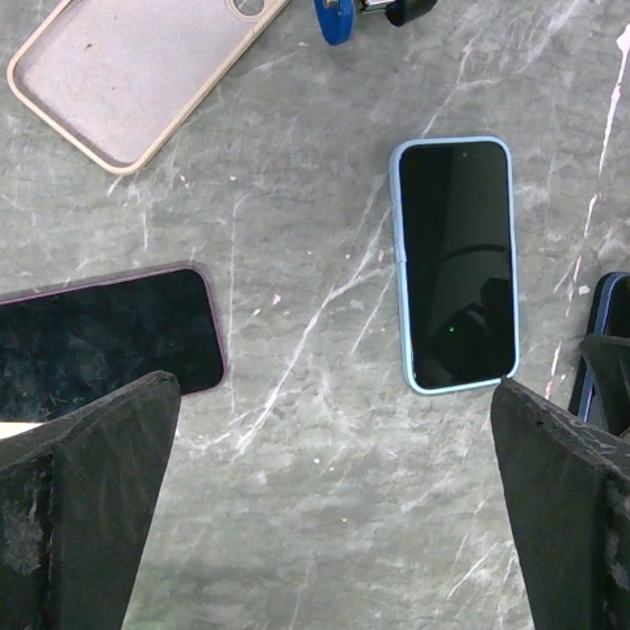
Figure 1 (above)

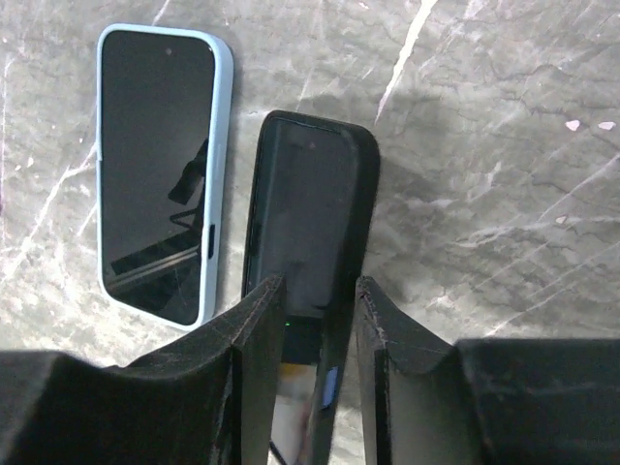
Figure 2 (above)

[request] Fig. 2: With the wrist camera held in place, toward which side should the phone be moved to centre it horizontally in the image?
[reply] right
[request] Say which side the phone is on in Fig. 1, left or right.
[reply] right
